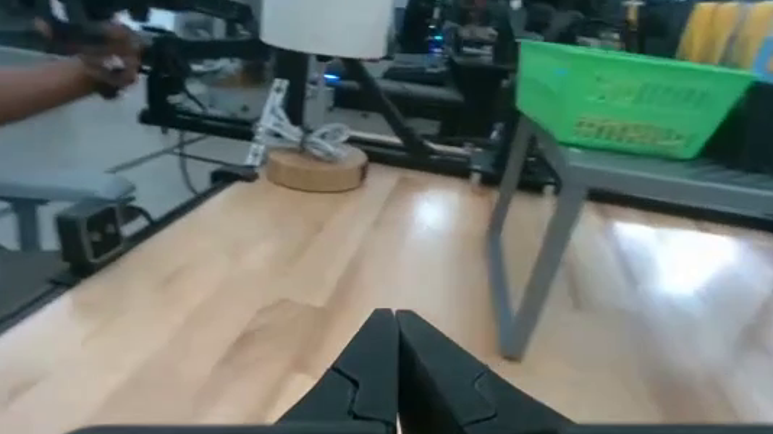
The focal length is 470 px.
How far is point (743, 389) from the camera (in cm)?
34.5
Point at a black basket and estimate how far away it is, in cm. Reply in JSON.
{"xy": [766, 142], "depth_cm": 28.8}
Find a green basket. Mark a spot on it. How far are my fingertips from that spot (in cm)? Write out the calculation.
Where the fingertips would meet: pixel (402, 326), depth ~ 10.9 cm
Green basket: pixel (614, 100), depth ~ 29.1 cm
Ahead = object depth - fingertip depth = 29.1 - 10.9 = 18.2 cm
Right of the fingertips ~ 15.0 cm
Down from the fingertips ~ -11.0 cm
Straight-line distance = sqrt(ahead**2 + right**2 + down**2) = sqrt(18.2**2 + 15.0**2 + (-11.0)**2) = 26.0 cm
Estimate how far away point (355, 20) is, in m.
0.535
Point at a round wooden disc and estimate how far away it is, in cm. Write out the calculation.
Position in the image: (296, 171)
Opposite edges: (266, 171), (366, 169)
Span in the image = sqrt((366 - 266)**2 + (171 - 169)**2) = 100 px
Actual span ~ 13.6 cm
Distance from the camera = focal length * actual span / span in the image = 470 * 13.6 / 100 = 63.9 cm
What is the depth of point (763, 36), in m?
0.291
